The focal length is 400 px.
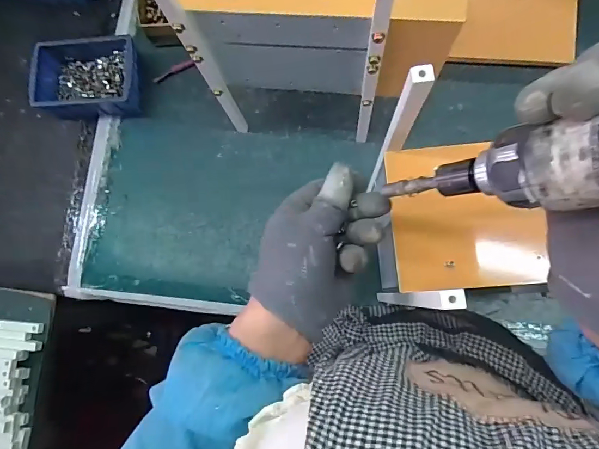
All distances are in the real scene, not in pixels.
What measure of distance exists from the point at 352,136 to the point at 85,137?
0.386m

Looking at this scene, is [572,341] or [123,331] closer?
[572,341]

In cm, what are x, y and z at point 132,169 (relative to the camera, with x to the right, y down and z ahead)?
(-23.6, -7.7, 55.2)

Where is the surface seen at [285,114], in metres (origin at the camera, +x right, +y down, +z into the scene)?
(-0.021, -0.151, 0.549)

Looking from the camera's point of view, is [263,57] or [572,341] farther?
[263,57]

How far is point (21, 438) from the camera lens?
1.630 feet

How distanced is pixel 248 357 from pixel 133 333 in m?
0.892

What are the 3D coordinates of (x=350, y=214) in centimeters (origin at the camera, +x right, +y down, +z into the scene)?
(3.6, -0.7, 29.4)

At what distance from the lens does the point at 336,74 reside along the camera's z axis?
0.407 metres

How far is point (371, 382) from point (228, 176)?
37.6cm

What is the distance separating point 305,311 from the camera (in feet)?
0.901

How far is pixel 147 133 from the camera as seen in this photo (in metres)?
0.554

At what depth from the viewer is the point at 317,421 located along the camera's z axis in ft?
0.650

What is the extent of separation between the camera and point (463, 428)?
207 mm

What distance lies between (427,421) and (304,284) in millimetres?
108

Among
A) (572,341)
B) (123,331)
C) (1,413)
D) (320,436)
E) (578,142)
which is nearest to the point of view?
(578,142)

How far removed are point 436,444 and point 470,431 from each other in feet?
0.080

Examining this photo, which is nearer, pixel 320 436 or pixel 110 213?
pixel 320 436

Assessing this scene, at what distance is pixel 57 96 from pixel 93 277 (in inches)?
10.97

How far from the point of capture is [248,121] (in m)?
0.549

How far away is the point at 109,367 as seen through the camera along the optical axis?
3.223 feet

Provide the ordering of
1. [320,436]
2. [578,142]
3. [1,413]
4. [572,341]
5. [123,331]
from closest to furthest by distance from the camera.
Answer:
[578,142]
[320,436]
[572,341]
[1,413]
[123,331]

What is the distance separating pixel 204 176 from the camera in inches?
21.40
